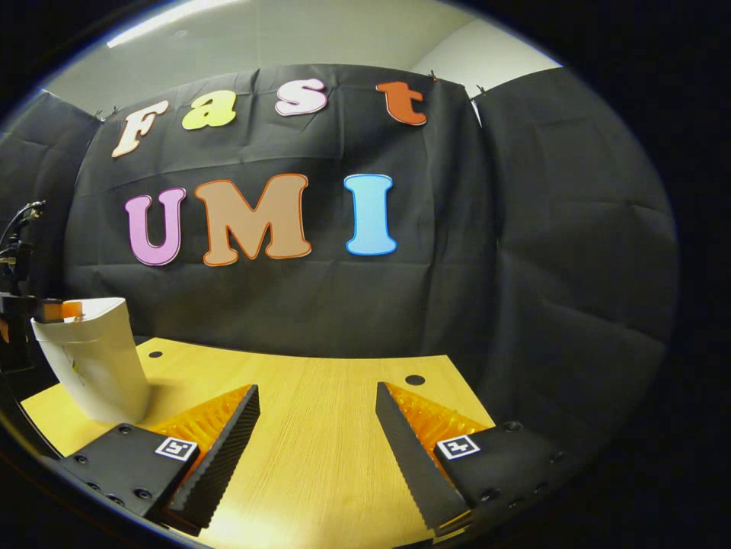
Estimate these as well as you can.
For the spot at pixel 341,153 and the spot at pixel 380,443, which is farther from the camera?

I think the spot at pixel 341,153.

For the spot at pixel 425,261 and the spot at pixel 334,386, which is farther from the camera?

I think the spot at pixel 425,261.

For the spot at pixel 167,393 and the spot at pixel 448,214, which is farther from the camera?

I think the spot at pixel 448,214.

Compute the norm of the vector from the spot at pixel 167,393 to the spot at pixel 425,261. Measure in cm.

That's roughly 85.6 centimeters.

